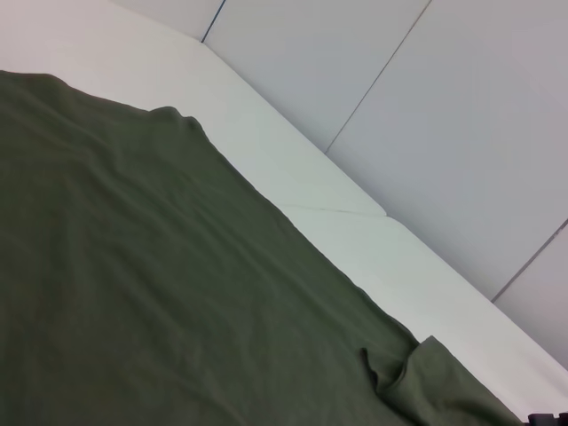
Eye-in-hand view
So which is further, the point at (462, 309) or the point at (210, 58)?
The point at (210, 58)
how far apart the point at (97, 252) and the point at (210, 58)
(Unit: mm) No need to be exact.
805 millimetres
Depth of the point at (97, 252) from the viewer? (Unit: mm) No need to be exact.
355 millimetres
Depth estimate for the point at (75, 191), please. (Unit: mm) No need to be exact.
401 millimetres
From where this photo was taken, how far away is the point at (375, 105)? (Unit: mm) No need to be exact.
963 millimetres
